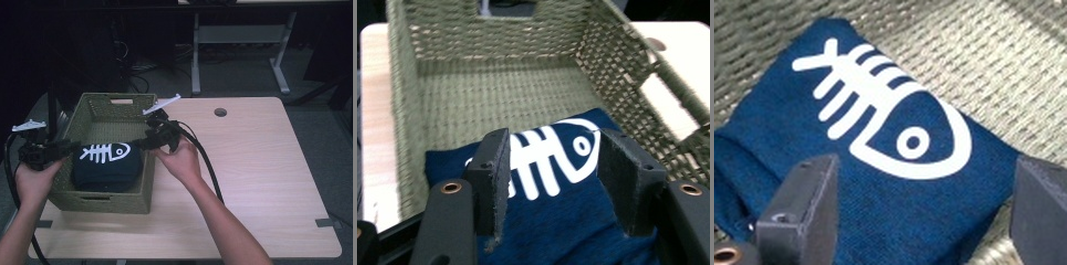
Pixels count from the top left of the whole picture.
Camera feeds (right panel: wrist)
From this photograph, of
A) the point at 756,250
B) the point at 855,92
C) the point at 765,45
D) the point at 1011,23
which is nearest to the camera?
the point at 756,250

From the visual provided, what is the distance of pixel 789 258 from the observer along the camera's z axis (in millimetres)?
70

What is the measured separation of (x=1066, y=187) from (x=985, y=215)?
0.149m

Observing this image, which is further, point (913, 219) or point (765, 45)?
point (765, 45)

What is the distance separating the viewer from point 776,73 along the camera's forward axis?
313 millimetres

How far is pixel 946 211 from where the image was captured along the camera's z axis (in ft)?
0.751

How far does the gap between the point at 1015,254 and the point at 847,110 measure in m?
0.169

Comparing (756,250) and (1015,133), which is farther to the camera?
(1015,133)

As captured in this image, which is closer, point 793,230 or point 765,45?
point 793,230

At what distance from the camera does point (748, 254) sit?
6.7 cm

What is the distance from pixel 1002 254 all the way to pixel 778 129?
195 millimetres

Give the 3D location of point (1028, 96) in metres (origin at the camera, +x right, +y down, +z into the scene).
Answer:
(0.109, -0.028, 0.323)

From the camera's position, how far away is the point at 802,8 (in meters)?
0.325

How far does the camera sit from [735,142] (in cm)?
27.8

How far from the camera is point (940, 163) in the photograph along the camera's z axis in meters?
0.243

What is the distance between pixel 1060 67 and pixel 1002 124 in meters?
0.074

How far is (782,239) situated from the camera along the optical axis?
0.229ft

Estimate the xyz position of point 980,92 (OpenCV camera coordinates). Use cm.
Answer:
(7.3, -3.2, 33.6)

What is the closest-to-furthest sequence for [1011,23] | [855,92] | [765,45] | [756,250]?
[756,250], [855,92], [765,45], [1011,23]

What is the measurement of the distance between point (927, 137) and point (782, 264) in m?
0.188

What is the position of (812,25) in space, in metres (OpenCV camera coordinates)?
(-0.063, -0.086, 0.331)

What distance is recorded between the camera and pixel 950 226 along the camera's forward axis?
8.88 inches

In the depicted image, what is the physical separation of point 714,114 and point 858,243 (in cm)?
18.9
